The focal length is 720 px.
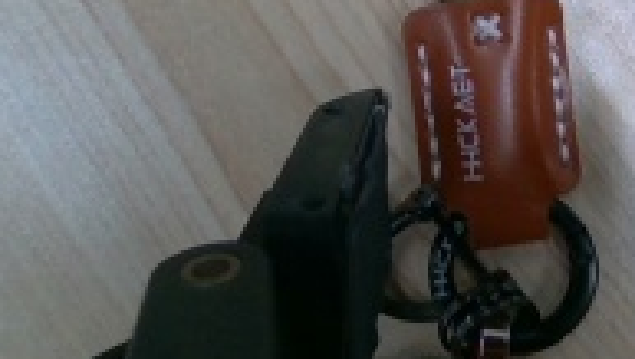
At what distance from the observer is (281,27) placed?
0.405 ft

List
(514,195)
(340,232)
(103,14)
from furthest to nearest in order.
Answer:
(103,14) → (514,195) → (340,232)

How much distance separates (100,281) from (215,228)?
0.073 ft

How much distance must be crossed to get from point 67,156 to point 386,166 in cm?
5.7

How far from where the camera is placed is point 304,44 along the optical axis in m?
0.12

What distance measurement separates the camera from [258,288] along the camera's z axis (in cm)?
6.9

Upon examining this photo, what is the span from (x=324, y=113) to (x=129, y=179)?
0.05 metres

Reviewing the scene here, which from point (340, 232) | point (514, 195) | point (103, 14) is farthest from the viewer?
point (103, 14)

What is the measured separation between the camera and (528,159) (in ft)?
0.35

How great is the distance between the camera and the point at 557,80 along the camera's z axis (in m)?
0.11

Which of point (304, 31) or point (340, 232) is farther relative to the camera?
point (304, 31)

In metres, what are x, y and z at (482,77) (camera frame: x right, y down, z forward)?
(0.025, -0.016, 0.107)

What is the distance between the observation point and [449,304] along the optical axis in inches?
4.68

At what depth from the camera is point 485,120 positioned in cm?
10.7

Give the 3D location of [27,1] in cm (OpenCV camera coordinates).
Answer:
(-4.8, -3.1, 13.1)

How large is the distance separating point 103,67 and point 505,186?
0.234 ft

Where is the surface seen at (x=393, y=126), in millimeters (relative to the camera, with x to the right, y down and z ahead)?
(13, -9, 122)

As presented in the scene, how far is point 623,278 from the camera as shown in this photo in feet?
0.39

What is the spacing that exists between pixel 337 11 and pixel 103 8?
0.131 feet

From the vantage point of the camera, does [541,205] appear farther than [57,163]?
No

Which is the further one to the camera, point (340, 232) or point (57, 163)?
point (57, 163)

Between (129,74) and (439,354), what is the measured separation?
7.2 centimetres

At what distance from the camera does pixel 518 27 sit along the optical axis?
104 mm
